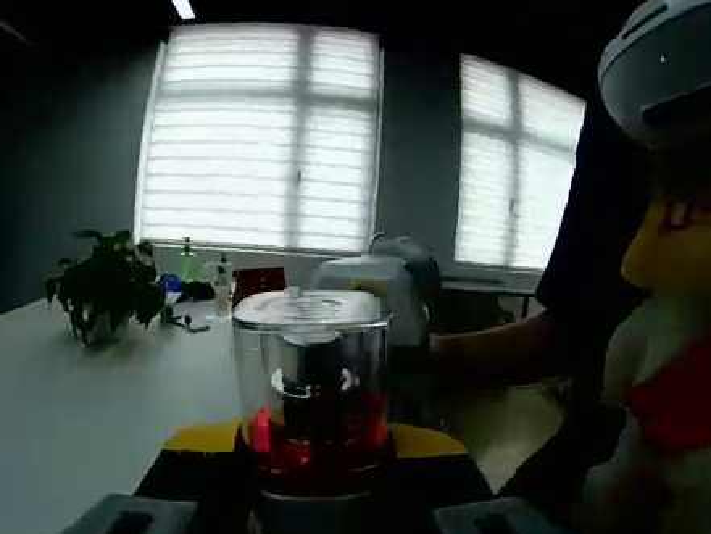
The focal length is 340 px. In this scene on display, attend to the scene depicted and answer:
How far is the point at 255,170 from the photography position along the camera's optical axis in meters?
2.332

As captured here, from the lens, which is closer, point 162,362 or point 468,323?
point 162,362

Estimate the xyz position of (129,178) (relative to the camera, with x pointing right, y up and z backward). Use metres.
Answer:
(-1.653, 0.673, -2.065)

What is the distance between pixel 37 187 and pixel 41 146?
37.1 centimetres

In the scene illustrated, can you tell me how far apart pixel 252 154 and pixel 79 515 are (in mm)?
2399

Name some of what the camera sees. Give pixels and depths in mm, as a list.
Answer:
- potted plant (108, 287): 744 mm

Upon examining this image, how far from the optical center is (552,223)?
286.0 centimetres

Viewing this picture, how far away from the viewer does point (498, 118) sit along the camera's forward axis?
2.611 m

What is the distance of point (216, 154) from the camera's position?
7.392 ft

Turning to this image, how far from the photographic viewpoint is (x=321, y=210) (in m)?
2.469

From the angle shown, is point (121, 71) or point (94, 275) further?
point (121, 71)

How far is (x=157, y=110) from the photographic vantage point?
82.64 inches

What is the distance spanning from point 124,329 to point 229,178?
162.9 cm

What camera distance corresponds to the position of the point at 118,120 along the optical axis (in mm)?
1975

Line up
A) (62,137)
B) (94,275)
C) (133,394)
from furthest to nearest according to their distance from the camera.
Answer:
(62,137)
(94,275)
(133,394)

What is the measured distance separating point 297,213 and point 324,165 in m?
0.413

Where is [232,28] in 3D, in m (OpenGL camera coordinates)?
(-0.925, 1.938, -2.124)

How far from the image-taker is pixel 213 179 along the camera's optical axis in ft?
7.462
